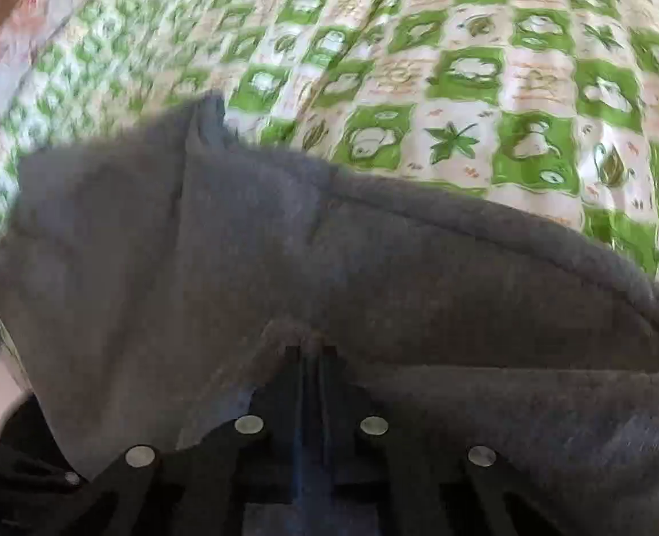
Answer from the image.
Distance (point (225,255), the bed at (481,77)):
16 centimetres
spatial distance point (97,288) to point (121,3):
46 centimetres
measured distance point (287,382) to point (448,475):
6 centimetres
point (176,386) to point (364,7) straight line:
29 centimetres
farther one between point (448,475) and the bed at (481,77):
the bed at (481,77)
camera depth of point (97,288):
20 centimetres
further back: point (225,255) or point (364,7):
point (364,7)
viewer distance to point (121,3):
34 centimetres
